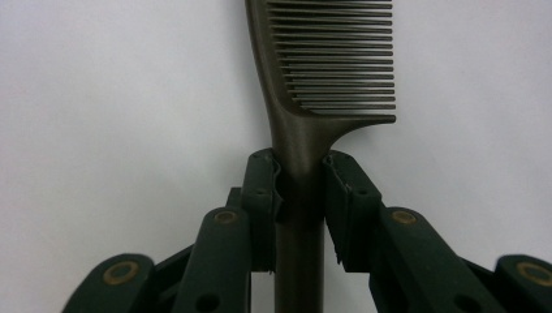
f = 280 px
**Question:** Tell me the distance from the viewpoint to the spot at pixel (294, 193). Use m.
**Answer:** Approx. 0.083 m.

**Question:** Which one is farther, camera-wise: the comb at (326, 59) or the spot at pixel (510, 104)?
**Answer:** The spot at pixel (510, 104).

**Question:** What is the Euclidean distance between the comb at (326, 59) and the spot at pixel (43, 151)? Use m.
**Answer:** Approx. 0.105 m.

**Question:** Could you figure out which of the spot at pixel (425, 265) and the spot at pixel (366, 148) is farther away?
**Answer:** The spot at pixel (366, 148).

